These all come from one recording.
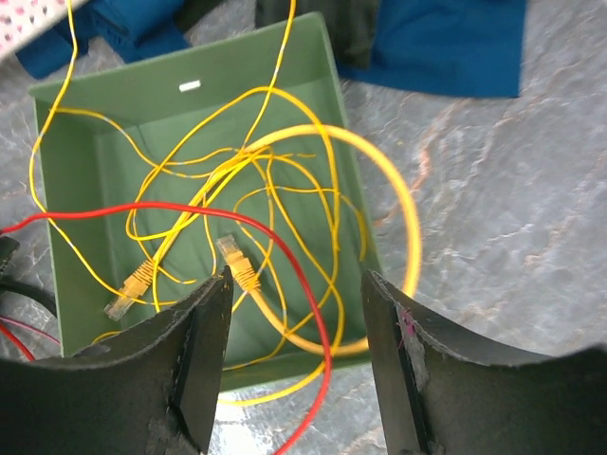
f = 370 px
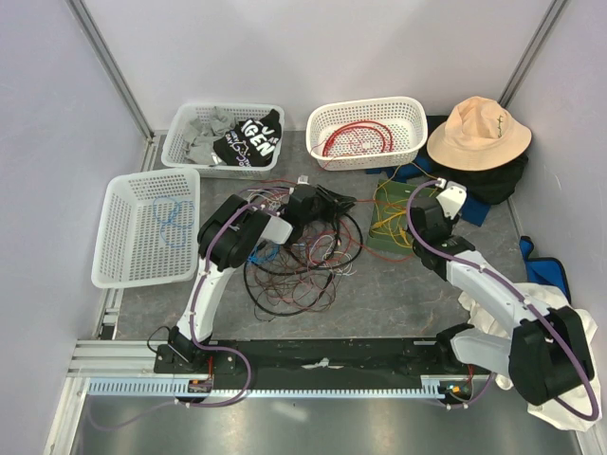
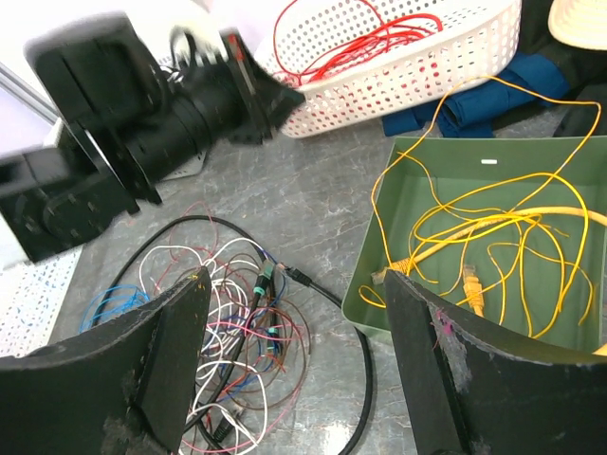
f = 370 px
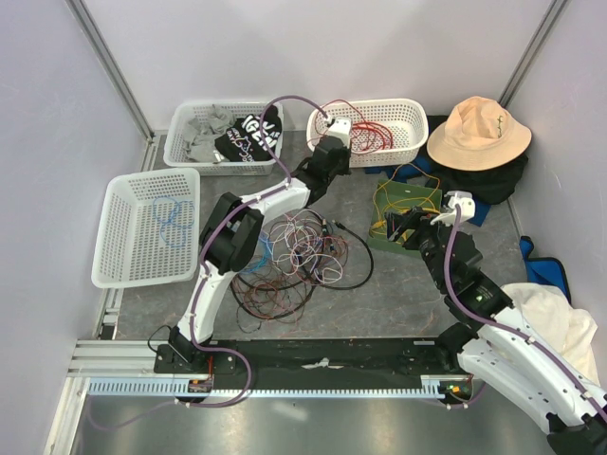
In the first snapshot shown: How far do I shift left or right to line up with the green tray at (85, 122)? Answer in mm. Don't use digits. left one hundred fifty-one millimetres
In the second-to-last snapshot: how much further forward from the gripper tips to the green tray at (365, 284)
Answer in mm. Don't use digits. one hundred eleven millimetres
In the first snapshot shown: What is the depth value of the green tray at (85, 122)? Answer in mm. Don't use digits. two hundred sixty-one millimetres
